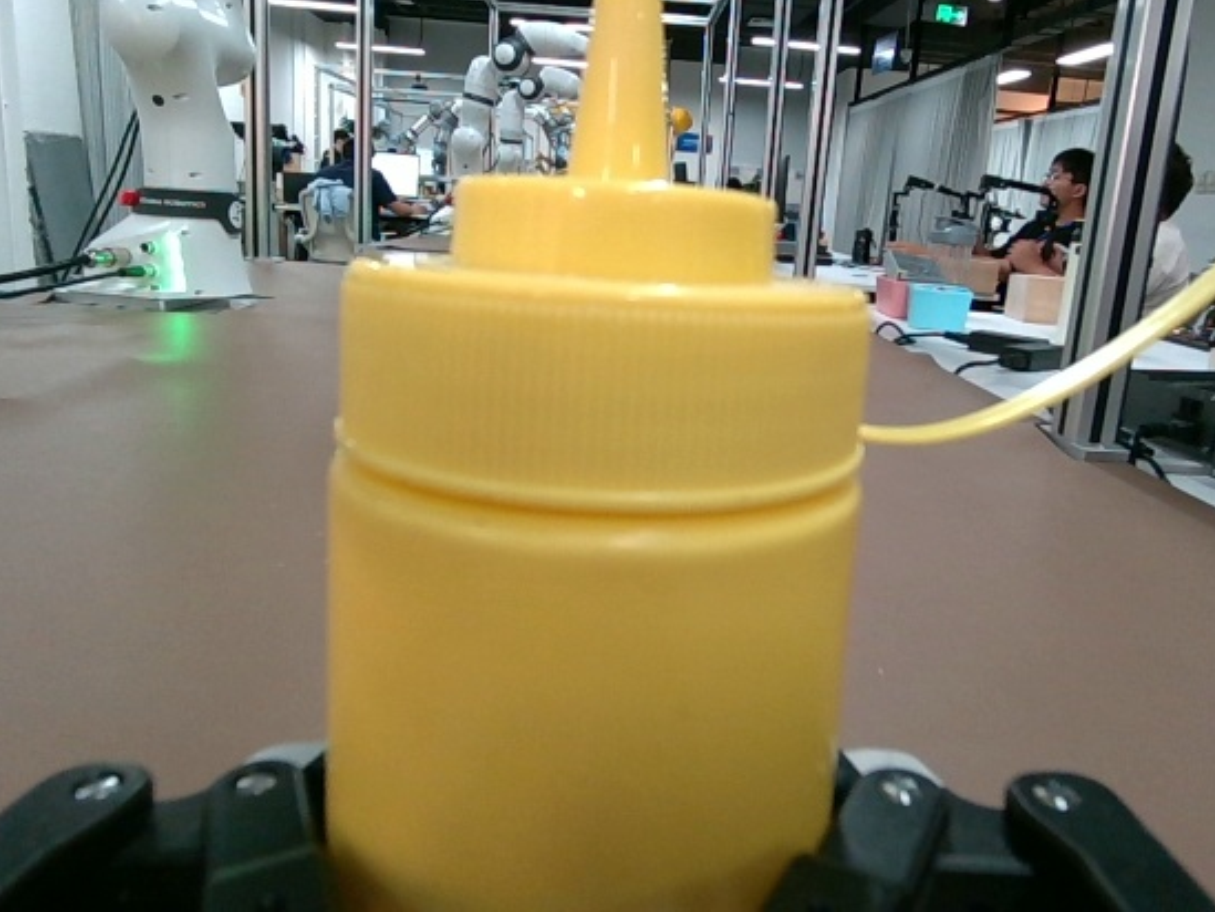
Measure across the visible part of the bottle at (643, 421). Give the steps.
True span ≈ 5.2 cm
Edge pixels: (339, 404), (858, 434)
Apparent span = √((858 - 339)² + (434 - 404)²) = 520 px
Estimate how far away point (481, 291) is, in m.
0.07
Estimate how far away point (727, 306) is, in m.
0.07
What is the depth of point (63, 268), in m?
1.06
